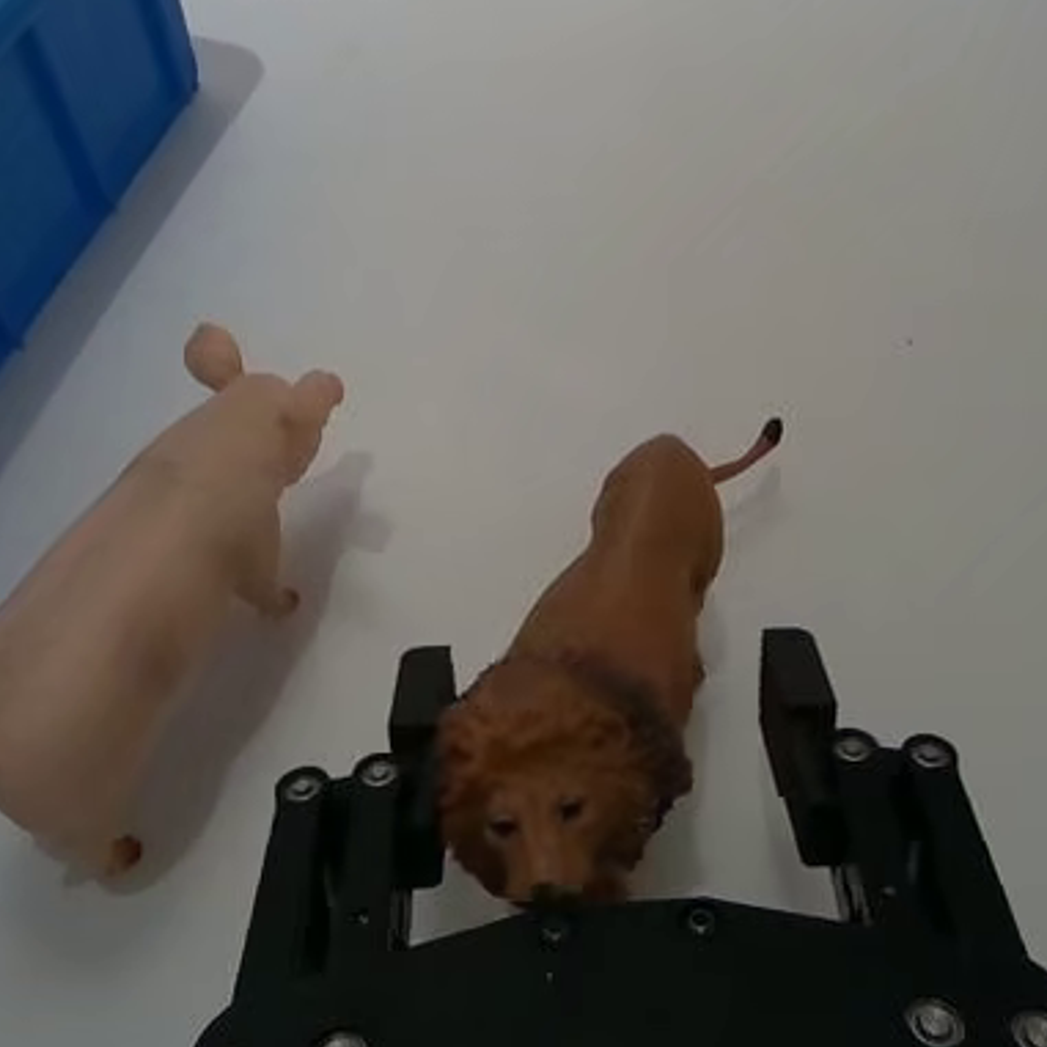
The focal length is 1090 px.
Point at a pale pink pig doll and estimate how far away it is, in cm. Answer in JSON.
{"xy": [53, 702], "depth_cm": 15.4}
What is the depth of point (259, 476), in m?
0.19
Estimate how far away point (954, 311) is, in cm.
27.1
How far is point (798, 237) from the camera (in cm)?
28.5
